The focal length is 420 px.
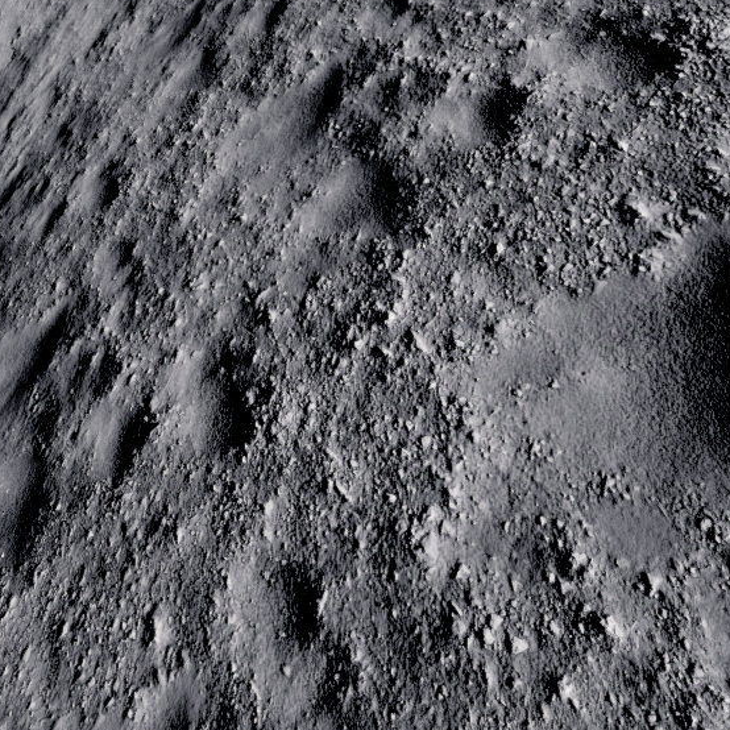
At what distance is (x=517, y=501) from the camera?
2342 mm

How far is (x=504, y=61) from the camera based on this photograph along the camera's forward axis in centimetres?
368

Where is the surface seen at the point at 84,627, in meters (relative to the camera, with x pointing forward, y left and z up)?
(2.95, 1.98, -1.85)

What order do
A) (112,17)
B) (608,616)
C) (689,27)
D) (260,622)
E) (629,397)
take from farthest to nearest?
1. (112,17)
2. (689,27)
3. (260,622)
4. (629,397)
5. (608,616)

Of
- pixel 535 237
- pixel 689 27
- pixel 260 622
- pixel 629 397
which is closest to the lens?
pixel 629 397

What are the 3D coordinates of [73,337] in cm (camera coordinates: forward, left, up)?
(435, 313, 29)

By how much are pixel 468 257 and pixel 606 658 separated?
2.35 meters

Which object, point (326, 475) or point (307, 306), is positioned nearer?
point (326, 475)

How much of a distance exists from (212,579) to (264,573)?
0.39 metres

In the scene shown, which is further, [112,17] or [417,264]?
[112,17]

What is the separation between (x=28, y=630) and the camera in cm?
311

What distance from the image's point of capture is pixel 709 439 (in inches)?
85.3

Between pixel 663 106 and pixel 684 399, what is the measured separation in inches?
84.1

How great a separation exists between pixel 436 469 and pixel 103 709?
8.53 ft

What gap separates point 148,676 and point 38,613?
120 cm

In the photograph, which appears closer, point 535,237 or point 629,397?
point 629,397

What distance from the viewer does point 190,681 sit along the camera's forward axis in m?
2.56

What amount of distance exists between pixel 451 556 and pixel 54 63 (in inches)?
437

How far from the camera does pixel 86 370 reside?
407cm

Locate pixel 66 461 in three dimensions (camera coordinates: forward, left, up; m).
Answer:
(3.67, 2.67, -0.86)

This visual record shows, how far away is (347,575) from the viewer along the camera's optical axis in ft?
8.17

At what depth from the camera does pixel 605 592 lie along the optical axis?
2077mm

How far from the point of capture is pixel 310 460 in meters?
2.85
